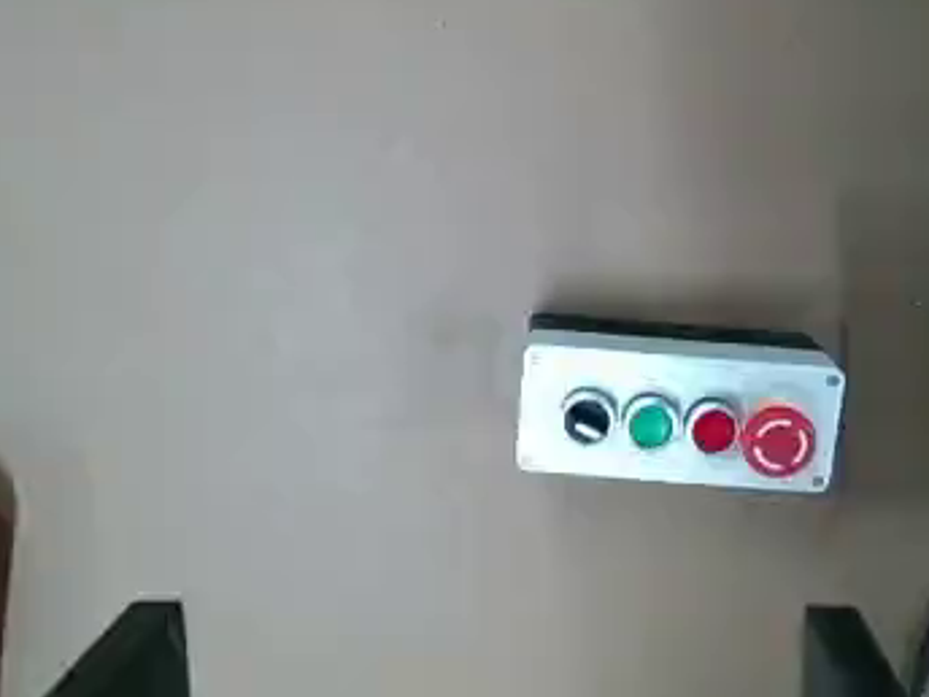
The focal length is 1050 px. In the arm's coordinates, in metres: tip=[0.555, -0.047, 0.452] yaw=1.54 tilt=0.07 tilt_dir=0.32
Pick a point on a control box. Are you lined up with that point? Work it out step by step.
Control box: at (622, 401)
Going straight down, the gripper lands at: (537, 219)
Gap right in the picture ≈ 0.044 m
Gap up in the picture ≈ -0.088 m
Picture right, in the arm's axes = (cos(yaw), sin(yaw)) = (cos(1.54), sin(1.54)) = (0.031, 1.000)
Picture up, in the arm's axes = (-sin(yaw), cos(yaw)) = (-1.000, 0.031)
Move = gap right * picture right + gap up * picture up = 0.044 * (0.031, 1.000) + (-0.088) * (-1.000, 0.031) = (0.089, 0.041) m
Target = tip + move = (0.555, -0.047) + (0.089, 0.041) = (0.644, -0.006) m
Length of the move = sqrt(0.089^2 + 0.041^2) = 0.098 m
Lined up (within 0.02 m)? 0.098 >= 0.02, so no
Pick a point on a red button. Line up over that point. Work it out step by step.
Red button: at (779, 441)
Going straight down, the gripper lands at: (537, 219)
Gap right in the picture ≈ 0.124 m
Gap up in the picture ≈ -0.106 m
Picture right, in the arm's axes = (cos(yaw), sin(yaw)) = (cos(1.54), sin(1.54)) = (0.031, 1.000)
Picture up, in the arm's axes = (-sin(yaw), cos(yaw)) = (-1.000, 0.031)
Move = gap right * picture right + gap up * picture up = 0.124 * (0.031, 1.000) + (-0.106) * (-1.000, 0.031) = (0.110, 0.121) m
Target = tip + move = (0.555, -0.047) + (0.110, 0.121) = (0.665, 0.074) m
Length of the move = sqrt(0.110^2 + 0.121^2) = 0.164 m
Lined up before moving (within 0.02 m)? 0.164 >= 0.02, so no
